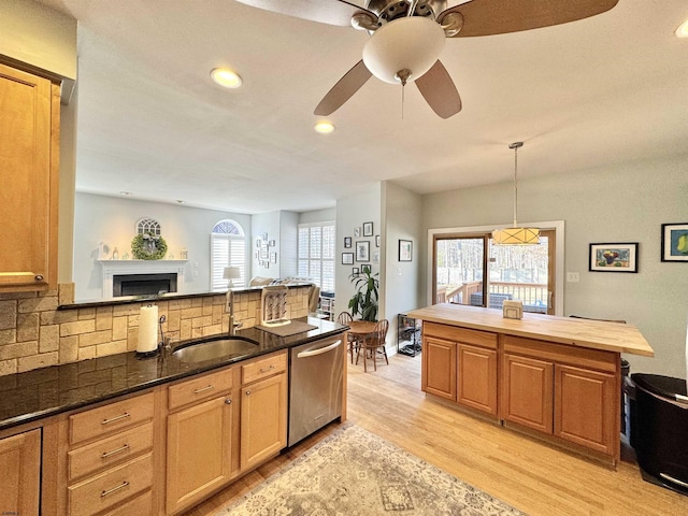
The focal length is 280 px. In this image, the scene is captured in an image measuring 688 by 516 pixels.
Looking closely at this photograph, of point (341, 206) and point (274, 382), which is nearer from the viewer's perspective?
point (274, 382)

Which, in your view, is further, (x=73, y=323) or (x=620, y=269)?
(x=620, y=269)

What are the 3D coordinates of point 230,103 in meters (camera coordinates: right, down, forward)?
(-0.89, -1.21, 2.18)

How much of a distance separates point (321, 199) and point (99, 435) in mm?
5110

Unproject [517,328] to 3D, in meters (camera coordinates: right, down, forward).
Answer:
(1.53, 0.62, 2.43)

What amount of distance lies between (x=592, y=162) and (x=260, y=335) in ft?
14.3

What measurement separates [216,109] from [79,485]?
2.47m

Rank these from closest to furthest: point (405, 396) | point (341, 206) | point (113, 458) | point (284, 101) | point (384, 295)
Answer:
1. point (113, 458)
2. point (284, 101)
3. point (405, 396)
4. point (384, 295)
5. point (341, 206)

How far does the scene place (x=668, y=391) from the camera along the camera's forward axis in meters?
1.94

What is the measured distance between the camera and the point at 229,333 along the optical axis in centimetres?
222

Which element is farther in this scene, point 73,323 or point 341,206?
point 341,206

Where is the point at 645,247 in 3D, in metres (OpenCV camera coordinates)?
(3.66, -0.12, 3.35)

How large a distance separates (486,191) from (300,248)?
491 cm

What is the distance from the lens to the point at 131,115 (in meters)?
2.39

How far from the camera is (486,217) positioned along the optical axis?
14.9 feet

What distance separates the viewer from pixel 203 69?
177cm

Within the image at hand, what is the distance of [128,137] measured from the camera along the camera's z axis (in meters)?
2.83

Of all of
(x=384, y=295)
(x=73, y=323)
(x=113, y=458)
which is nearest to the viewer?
(x=113, y=458)

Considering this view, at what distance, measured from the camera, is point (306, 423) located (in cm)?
225

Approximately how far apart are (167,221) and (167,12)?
20.6 feet

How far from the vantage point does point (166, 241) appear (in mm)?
6594

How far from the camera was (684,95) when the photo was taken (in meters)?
1.97

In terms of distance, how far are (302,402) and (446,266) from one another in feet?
12.4
